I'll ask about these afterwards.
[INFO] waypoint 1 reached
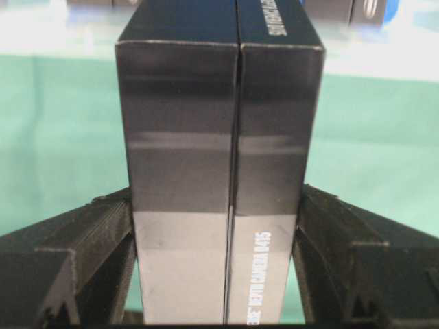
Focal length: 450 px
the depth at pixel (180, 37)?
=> Estimated at 10.6 centimetres.
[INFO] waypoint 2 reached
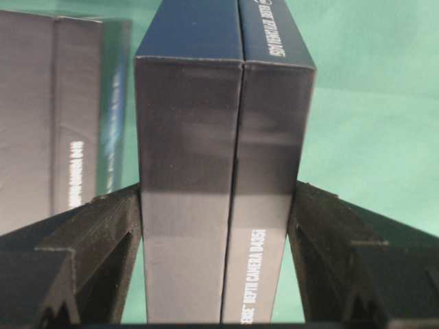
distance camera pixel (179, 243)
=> It's 15.4 centimetres away.
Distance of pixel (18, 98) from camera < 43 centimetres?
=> Yes.
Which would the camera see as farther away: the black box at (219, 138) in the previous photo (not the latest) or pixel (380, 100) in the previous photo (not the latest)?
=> My answer is pixel (380, 100) in the previous photo (not the latest).
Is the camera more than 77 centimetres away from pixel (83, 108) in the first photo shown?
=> No.
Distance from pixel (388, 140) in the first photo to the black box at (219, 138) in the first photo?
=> 32.0 centimetres or so.
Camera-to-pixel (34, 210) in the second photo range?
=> Roughly 24.2 centimetres.
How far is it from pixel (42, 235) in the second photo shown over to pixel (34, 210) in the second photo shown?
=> About 15.2 centimetres apart.
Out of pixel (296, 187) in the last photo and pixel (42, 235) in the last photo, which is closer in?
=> Pixel (42, 235) in the last photo is the nearer one.
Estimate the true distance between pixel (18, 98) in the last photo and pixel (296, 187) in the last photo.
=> Roughly 15.4 centimetres in a straight line.
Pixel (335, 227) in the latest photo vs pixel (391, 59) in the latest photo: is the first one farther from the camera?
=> No.
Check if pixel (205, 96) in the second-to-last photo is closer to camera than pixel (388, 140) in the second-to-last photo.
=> Yes.
